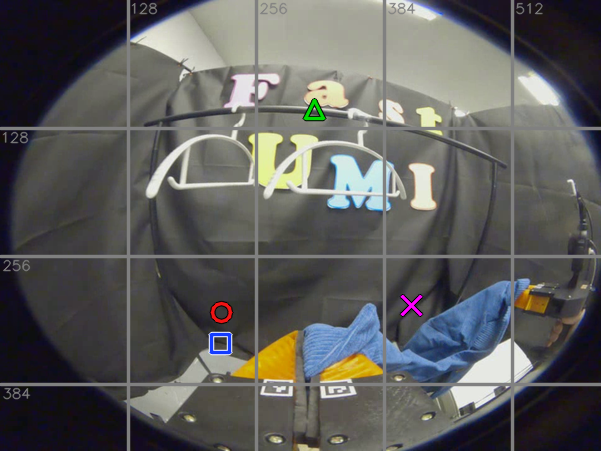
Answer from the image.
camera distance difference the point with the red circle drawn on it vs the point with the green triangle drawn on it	65.5 cm
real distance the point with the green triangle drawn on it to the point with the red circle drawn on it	117.5 cm
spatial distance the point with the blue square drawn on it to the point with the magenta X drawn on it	132.2 cm
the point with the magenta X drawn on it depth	104.3 cm
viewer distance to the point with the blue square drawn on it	107.5 cm
